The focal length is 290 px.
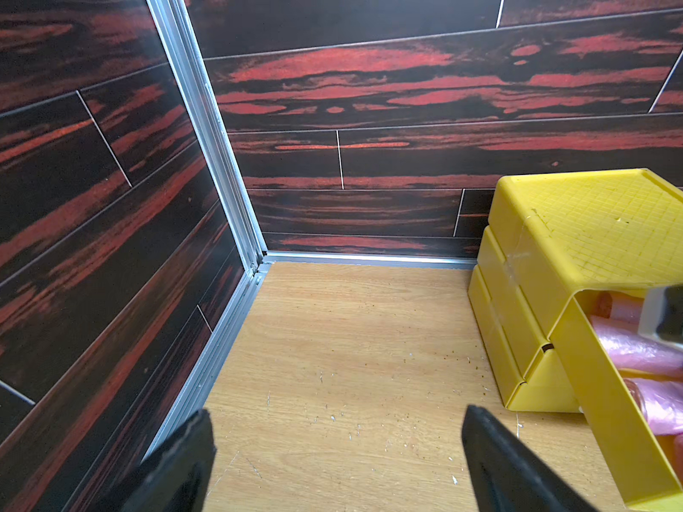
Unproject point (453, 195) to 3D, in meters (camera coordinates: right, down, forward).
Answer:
(0.203, -0.102, 0.526)

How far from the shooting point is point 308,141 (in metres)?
0.501

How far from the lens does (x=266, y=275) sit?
62.7cm

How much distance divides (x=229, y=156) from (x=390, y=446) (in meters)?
0.518

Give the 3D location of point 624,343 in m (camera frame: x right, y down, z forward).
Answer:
(0.235, 0.069, 0.244)

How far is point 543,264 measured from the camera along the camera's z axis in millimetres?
296

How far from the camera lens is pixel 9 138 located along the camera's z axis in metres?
0.252

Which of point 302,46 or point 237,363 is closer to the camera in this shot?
point 302,46

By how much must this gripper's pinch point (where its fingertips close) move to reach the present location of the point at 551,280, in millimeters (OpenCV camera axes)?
(204, -30, 188)

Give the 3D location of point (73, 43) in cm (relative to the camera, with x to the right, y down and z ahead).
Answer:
(-28.4, -21.0, 29.9)

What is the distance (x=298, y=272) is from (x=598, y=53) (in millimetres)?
561

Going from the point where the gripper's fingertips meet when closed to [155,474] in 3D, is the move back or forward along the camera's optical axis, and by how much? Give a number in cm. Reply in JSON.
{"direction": "back", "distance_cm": 2.8}

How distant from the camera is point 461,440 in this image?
0.089m

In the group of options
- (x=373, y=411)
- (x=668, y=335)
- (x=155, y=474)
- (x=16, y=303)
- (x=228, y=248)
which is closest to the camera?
(x=155, y=474)

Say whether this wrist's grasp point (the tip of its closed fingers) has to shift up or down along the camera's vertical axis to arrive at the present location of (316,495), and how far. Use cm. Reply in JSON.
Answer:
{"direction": "down", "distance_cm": 21.7}

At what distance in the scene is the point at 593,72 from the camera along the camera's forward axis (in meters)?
0.386

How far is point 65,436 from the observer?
0.307 meters

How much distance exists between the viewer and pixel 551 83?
399mm

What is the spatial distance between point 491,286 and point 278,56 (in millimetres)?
450

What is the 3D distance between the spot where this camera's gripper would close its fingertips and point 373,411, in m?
0.350

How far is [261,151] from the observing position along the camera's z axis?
52.9cm

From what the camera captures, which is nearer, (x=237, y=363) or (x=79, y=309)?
(x=79, y=309)

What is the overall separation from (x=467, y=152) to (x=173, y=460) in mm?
513

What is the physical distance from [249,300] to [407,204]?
1.186 ft

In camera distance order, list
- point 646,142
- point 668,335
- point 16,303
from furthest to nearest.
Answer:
1. point 646,142
2. point 16,303
3. point 668,335

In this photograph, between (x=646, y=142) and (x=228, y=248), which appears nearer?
(x=646, y=142)

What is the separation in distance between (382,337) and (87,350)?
1.325 ft
